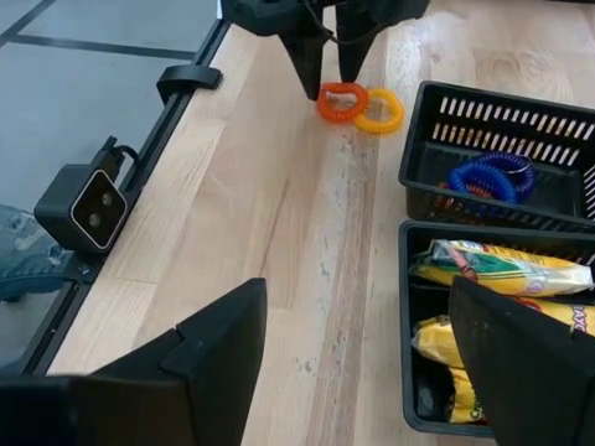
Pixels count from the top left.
**Question:** Depth of the black basket at column 590, row 197 from the viewer?
**Answer:** 302 millimetres

**Question:** What is the lateral distance, with direction, from the gripper tips to the black basket at column 590, row 197?
**Answer:** right: 196 millimetres

